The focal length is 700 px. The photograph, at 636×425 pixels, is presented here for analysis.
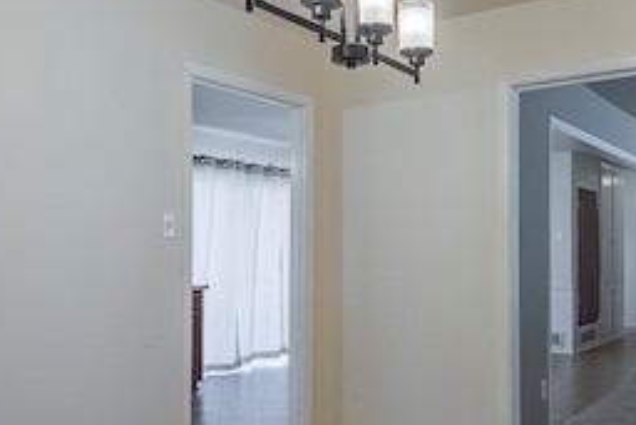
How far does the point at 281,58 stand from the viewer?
12.8 ft

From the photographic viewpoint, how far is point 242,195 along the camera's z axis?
7.27m

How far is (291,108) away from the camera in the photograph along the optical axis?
408cm

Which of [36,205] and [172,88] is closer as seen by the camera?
[36,205]

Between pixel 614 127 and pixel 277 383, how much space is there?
149 inches

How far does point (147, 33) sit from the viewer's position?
3.26 meters

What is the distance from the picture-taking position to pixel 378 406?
3855mm

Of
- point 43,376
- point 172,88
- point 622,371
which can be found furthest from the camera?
point 622,371

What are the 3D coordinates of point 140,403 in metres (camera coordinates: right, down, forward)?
(-0.77, 0.85, 3.14)

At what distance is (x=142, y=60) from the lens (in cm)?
324

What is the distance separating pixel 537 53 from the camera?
3.39m

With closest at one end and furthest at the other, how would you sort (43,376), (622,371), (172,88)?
(43,376)
(172,88)
(622,371)

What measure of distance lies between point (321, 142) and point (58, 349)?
1.89m

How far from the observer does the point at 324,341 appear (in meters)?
4.05

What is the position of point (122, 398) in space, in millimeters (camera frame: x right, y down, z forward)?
(-821, 811, 3072)

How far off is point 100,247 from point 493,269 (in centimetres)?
184

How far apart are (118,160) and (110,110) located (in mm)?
207

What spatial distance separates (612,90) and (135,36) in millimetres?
3777

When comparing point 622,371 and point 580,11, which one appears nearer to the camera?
point 580,11

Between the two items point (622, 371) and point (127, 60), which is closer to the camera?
point (127, 60)

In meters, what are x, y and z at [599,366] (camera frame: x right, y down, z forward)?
(2.96, 1.61, 6.87)

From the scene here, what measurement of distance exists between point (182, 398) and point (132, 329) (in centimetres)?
43

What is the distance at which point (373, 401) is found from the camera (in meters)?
3.88
